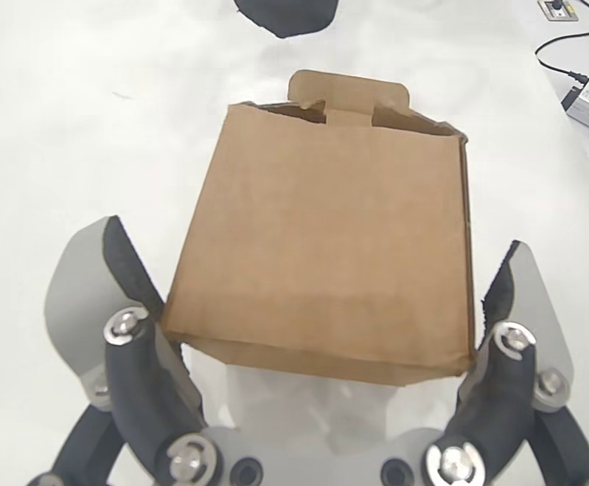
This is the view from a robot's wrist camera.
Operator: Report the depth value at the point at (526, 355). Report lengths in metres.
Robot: 0.077 metres
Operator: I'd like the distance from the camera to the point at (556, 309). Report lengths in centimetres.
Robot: 16.8 centimetres
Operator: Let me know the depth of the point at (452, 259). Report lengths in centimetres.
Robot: 9.9 centimetres
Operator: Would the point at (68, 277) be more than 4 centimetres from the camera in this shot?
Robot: Yep
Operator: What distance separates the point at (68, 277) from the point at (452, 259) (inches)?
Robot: 4.0 inches
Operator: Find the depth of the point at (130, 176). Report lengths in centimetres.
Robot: 21.2 centimetres
